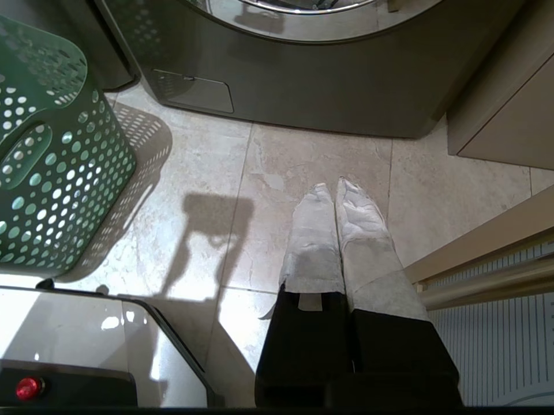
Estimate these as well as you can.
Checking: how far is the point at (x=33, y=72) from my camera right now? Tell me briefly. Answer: The estimated depth of the point at (x=33, y=72) from the camera is 71.8 centimetres.
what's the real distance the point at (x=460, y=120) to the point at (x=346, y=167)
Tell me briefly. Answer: The distance separating the point at (x=460, y=120) and the point at (x=346, y=167) is roughly 26.6 centimetres.
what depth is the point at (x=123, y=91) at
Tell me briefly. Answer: Seen from the camera, the point at (x=123, y=91) lies at a depth of 91.8 centimetres.
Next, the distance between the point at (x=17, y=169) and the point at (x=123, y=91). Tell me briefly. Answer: Taking depth into account, the point at (x=17, y=169) and the point at (x=123, y=91) are 28.4 centimetres apart.
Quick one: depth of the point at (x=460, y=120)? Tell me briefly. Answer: Along the camera's viewing axis, the point at (x=460, y=120) is 78.3 centimetres out.
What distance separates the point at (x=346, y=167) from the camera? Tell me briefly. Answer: The point at (x=346, y=167) sits 83.6 centimetres from the camera.
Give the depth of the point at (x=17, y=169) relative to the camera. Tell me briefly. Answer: The point at (x=17, y=169) sits 80.9 centimetres from the camera.
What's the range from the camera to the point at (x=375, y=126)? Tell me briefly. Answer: Along the camera's viewing axis, the point at (x=375, y=126) is 79.4 centimetres out.
